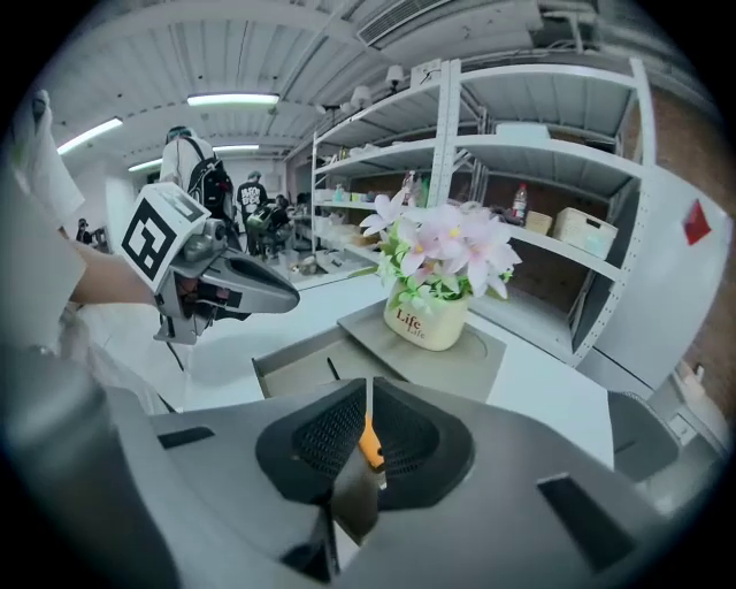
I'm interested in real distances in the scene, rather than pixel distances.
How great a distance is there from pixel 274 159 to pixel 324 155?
433.2 cm

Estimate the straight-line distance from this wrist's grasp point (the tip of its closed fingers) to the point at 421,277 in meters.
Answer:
0.11

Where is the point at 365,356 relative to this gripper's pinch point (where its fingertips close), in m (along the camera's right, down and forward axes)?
(-0.001, 0.048, 0.167)

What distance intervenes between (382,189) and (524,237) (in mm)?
1794

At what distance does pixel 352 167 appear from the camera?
1.62m

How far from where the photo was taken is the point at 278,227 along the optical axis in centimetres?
257.8

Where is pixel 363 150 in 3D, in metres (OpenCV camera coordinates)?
(-0.051, -1.205, 1.206)

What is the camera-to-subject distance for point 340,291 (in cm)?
47.9

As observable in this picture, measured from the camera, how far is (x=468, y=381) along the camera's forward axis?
188mm

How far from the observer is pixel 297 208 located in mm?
3549

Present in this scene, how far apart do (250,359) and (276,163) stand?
681.5 cm

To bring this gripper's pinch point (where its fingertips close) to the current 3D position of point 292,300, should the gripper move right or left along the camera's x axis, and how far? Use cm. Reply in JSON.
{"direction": "left", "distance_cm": 8.0}

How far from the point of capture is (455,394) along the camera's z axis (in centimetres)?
17.2

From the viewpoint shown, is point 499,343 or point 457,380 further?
point 499,343

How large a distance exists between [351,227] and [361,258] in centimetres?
50.7

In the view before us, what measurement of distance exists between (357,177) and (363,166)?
0.79 metres

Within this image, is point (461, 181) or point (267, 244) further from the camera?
point (267, 244)

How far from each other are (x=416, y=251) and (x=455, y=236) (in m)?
0.04

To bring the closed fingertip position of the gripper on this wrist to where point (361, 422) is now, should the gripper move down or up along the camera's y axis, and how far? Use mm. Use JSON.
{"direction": "down", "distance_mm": 32}

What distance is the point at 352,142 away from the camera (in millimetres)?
1773

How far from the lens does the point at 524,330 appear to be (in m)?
0.66

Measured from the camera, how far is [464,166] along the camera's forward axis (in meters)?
1.07

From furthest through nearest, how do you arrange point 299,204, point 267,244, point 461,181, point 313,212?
point 299,204 → point 267,244 → point 313,212 → point 461,181

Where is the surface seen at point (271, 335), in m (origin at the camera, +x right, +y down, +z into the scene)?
(-0.188, 0.079, 0.303)

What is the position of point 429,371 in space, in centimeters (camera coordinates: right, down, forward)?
(7.5, 9.7, 20.2)

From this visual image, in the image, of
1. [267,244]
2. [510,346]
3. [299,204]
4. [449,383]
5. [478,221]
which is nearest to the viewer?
[478,221]
